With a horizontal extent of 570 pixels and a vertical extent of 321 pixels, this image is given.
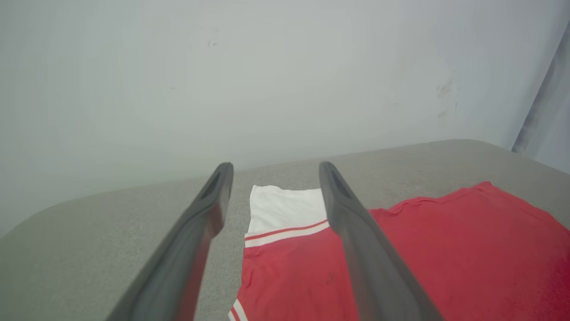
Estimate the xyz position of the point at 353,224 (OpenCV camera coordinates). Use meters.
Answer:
(0.023, 0.024, 0.073)

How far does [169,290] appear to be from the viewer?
5.4 cm

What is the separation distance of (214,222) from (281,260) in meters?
0.207

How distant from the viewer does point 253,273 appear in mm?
246

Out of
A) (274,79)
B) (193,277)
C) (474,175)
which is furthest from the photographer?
(274,79)

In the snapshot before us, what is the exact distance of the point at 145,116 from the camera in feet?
1.746

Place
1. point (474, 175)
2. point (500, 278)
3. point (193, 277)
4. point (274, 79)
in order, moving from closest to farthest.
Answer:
point (193, 277)
point (500, 278)
point (474, 175)
point (274, 79)

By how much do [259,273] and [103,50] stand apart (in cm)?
55.4

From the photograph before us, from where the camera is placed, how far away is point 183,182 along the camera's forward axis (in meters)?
0.444

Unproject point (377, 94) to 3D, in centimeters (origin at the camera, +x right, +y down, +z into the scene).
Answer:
(28.5, -17.9, 67.1)

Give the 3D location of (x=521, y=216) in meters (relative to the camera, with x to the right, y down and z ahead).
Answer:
(0.356, 0.097, 0.311)

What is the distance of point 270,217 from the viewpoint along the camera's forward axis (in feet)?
1.072

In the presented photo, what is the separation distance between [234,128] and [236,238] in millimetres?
363

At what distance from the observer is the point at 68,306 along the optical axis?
215 mm

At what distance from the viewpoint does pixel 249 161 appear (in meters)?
0.651

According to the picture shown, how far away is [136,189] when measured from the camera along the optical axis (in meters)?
0.430

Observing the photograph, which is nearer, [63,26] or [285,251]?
[285,251]

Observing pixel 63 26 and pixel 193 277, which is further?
pixel 63 26

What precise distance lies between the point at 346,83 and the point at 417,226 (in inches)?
17.61

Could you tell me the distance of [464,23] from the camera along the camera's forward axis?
2.116 feet

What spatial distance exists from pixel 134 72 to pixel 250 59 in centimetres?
26.9

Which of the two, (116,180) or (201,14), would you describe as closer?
(201,14)

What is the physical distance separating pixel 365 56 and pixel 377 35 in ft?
0.203
